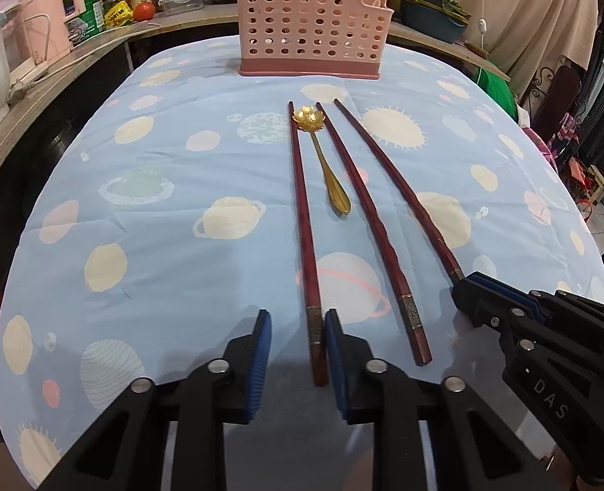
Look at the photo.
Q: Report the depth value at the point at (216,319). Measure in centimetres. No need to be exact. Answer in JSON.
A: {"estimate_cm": 13}
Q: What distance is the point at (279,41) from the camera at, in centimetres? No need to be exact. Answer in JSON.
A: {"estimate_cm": 24}
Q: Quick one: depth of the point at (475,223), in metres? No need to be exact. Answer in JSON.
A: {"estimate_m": 0.17}
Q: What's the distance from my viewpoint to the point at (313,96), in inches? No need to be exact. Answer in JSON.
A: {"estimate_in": 10}
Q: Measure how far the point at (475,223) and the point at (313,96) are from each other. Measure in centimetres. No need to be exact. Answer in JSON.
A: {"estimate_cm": 20}
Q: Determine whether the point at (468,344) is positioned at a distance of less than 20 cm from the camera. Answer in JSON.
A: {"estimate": true}
